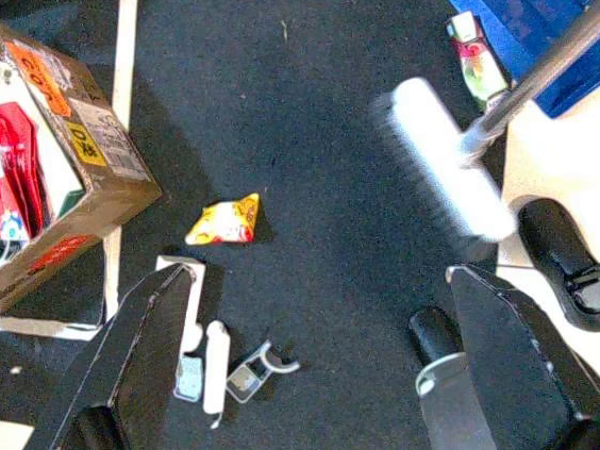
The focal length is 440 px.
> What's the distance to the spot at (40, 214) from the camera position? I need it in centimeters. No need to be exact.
60 centimeters
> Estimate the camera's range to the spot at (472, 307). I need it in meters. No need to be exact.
0.10 meters
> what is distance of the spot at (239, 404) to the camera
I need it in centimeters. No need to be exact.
72 centimeters
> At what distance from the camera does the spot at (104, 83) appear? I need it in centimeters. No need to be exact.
76 centimeters
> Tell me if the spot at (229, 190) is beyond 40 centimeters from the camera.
Yes
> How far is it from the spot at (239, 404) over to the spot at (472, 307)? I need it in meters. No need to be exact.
0.69 meters
